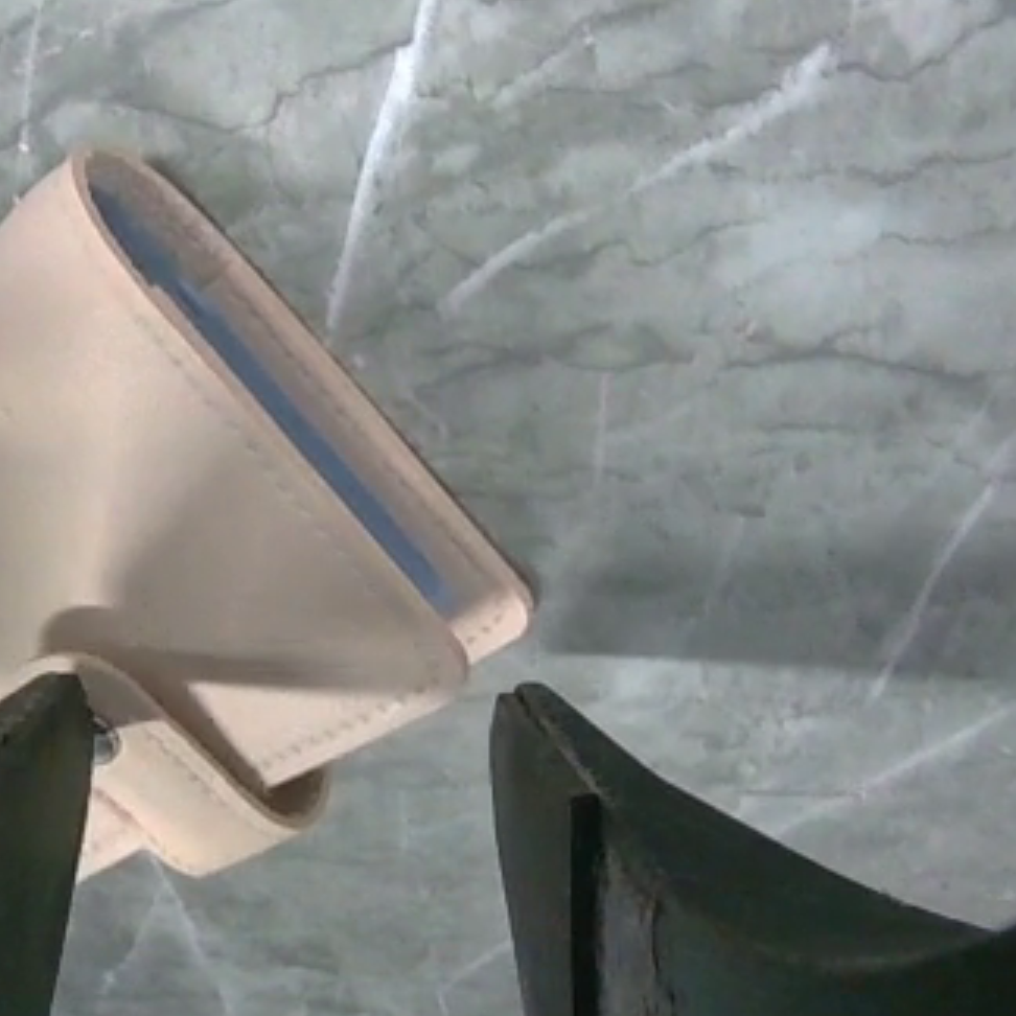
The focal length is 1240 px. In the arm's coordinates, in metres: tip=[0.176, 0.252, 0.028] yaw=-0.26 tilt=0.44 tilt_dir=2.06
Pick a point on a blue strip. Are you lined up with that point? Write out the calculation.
Blue strip: pixel (148, 255)
Spot straight below the gripper: (311, 698)
Error right in the picture ≈ -0.022 m
Error up in the picture ≈ 0.050 m
Picture right, in the arm's axes = (cos(yaw), sin(yaw)) = (cos(-0.26), sin(-0.26)) = (0.966, -0.257)
Picture up, in the arm's axes = (-sin(yaw), cos(yaw)) = (0.257, 0.966)
Move = error right × picture right + error up × picture up = -0.022 × (0.966, -0.257) + 0.050 × (0.257, 0.966) = (-0.008, 0.054) m
New position = tip + move = (0.176, 0.252) + (-0.008, 0.054) = (0.168, 0.306) m
Length of the move = √((-0.008)² + 0.054²) = 0.055 m
Lined up (within 0.02 m)? 0.055 ≥ 0.02, so no
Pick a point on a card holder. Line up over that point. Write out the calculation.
Card holder: pixel (120, 481)
Spot straight below the gripper: (311, 698)
Error right in the picture ≈ -0.023 m
Error up in the picture ≈ 0.027 m
Picture right, in the arm's axes = (cos(yaw), sin(yaw)) = (cos(-0.26), sin(-0.26)) = (0.966, -0.257)
Picture up, in the arm's axes = (-sin(yaw), cos(yaw)) = (0.257, 0.966)
Move = error right × picture right + error up × picture up = -0.023 × (0.966, -0.257) + 0.027 × (0.257, 0.966) = (-0.015, 0.032) m
New position = tip + move = (0.176, 0.252) + (-0.015, 0.032) = (0.161, 0.284) m
Length of the move = √((-0.015)² + 0.032²) = 0.035 m
Lined up already (within 0.02 m)? 0.035 ≥ 0.02, so no
